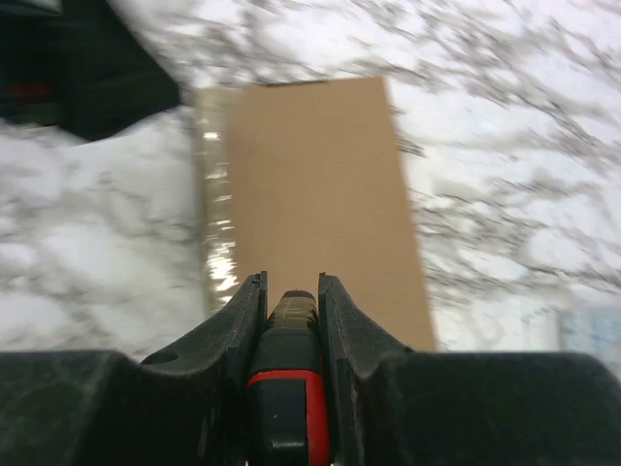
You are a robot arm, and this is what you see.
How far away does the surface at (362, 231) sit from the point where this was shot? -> about 13.0 inches
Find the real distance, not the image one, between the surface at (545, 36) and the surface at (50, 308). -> about 25.0 inches
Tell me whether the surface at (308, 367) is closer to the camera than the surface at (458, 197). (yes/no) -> yes
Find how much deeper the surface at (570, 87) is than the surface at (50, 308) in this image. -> about 3.6 inches
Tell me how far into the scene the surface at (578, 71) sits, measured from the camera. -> about 18.0 inches
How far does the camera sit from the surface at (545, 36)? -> about 18.4 inches
